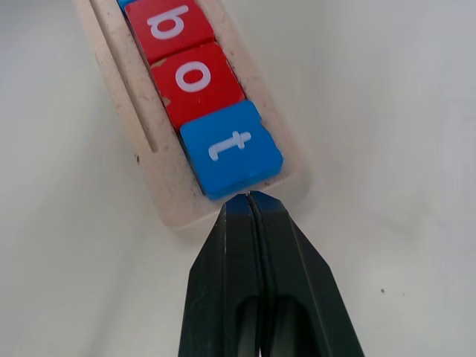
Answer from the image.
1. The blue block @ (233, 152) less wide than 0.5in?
no
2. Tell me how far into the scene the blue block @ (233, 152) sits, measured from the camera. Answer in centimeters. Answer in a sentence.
The camera sees the blue block @ (233, 152) at a depth of 10.9cm.
